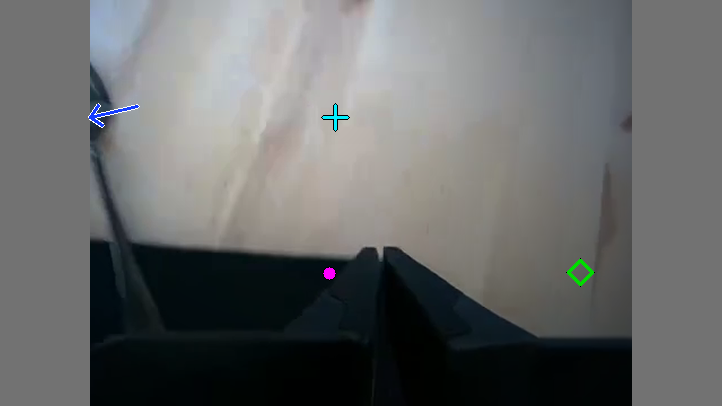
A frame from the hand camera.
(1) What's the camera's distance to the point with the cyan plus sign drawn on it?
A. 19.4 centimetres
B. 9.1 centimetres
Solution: A
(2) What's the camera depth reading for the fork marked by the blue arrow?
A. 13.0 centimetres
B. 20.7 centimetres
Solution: B
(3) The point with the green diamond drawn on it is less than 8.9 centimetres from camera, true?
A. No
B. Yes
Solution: A
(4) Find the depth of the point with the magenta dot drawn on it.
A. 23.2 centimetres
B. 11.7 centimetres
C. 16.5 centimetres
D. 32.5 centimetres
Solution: C
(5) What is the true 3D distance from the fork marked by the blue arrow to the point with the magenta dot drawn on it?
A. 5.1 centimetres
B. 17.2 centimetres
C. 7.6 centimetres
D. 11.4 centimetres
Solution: B
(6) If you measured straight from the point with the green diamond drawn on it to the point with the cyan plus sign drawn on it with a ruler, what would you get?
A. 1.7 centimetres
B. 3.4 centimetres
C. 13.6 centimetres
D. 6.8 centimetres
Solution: C
